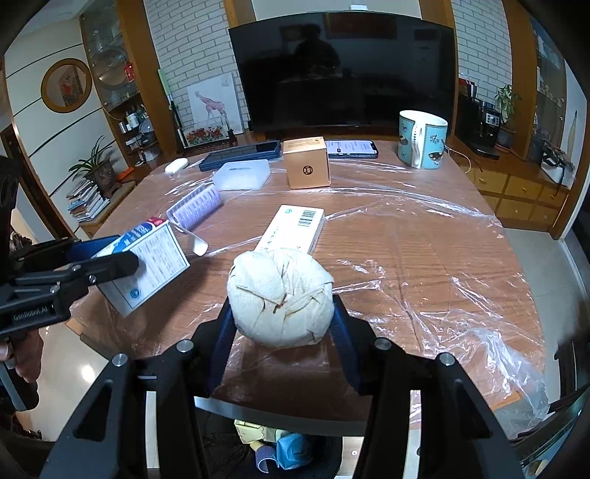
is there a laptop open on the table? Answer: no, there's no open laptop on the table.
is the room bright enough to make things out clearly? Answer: yes, the room is well lit and most things are easy to see.
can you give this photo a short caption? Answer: a black gripper holds a round, cream-coloured bundle over a cluttered wooden table in a living space.
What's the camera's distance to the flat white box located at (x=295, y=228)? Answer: It's roughly 23.0 cm from the lens.
